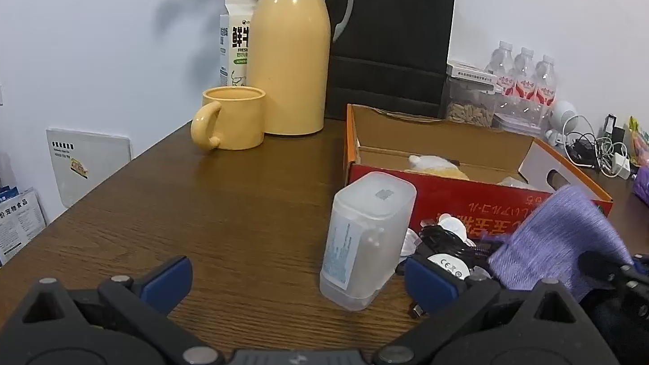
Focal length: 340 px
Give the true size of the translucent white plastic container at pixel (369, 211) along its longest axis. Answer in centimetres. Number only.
10.2
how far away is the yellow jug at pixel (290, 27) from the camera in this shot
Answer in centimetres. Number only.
47.7
